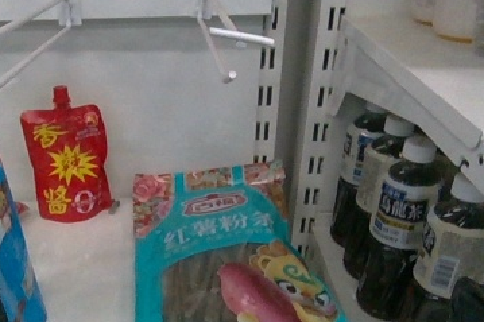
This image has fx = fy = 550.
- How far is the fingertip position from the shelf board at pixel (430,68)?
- My estimate: 441 millimetres.
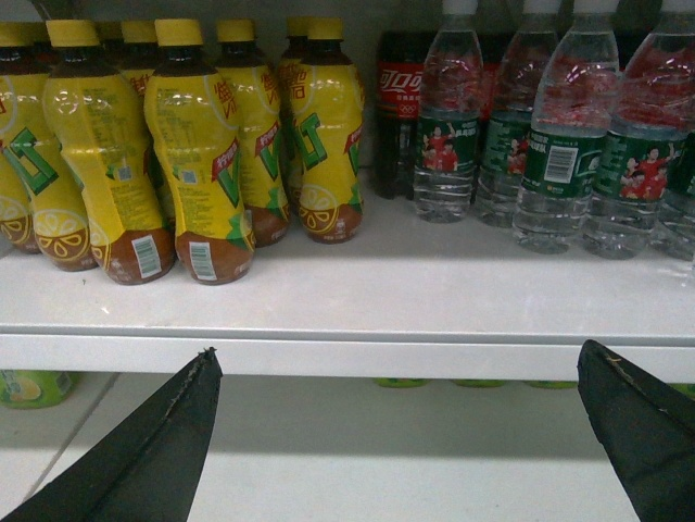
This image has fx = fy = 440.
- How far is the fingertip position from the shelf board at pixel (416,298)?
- My estimate: 276 millimetres.
